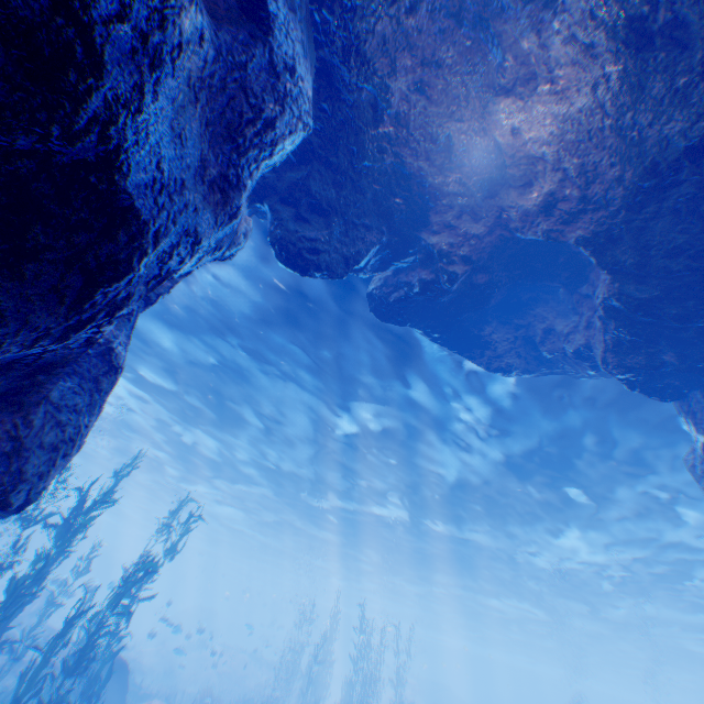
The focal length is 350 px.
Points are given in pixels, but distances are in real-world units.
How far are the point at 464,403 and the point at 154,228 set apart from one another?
478 inches

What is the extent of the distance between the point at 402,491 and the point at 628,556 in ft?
40.7

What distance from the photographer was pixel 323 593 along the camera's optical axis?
59.2m

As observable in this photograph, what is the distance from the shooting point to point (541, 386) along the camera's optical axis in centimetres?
1143

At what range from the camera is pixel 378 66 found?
4598 mm

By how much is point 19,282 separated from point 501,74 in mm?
6010

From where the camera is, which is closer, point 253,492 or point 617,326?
point 617,326

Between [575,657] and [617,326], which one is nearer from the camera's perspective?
[617,326]

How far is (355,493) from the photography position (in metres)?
22.4

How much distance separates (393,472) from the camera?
741 inches

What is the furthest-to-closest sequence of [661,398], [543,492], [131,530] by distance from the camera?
[131,530], [543,492], [661,398]

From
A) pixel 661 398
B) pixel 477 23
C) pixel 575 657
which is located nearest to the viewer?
pixel 477 23

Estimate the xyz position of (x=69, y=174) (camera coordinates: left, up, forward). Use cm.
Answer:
(160, 100, 199)

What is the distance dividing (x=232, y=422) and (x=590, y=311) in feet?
57.3

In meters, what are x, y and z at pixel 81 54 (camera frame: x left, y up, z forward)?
(1.29, 1.42, 1.68)

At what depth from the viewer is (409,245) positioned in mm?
7273

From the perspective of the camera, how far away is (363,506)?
2381cm

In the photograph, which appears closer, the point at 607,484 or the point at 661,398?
the point at 661,398

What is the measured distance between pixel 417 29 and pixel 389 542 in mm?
30909

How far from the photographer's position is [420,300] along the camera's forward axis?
817cm

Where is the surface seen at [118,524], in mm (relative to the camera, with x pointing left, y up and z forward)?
(41193, -30337, 62031)

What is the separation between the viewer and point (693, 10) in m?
3.33

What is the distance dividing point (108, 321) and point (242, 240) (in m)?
2.36
